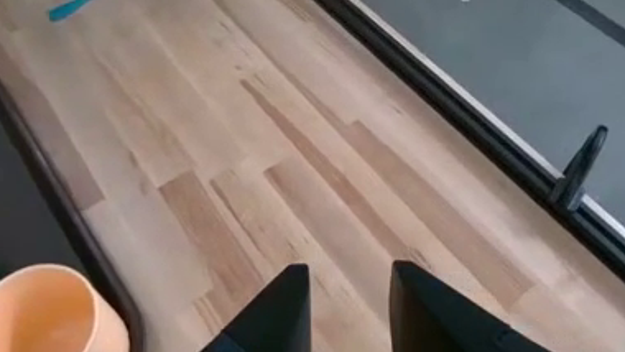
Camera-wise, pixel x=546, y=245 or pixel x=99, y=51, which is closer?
pixel x=546, y=245

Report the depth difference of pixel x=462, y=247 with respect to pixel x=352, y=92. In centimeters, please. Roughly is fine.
Estimated -10 centimetres.

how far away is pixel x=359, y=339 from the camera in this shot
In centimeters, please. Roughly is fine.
That's 43 centimetres.

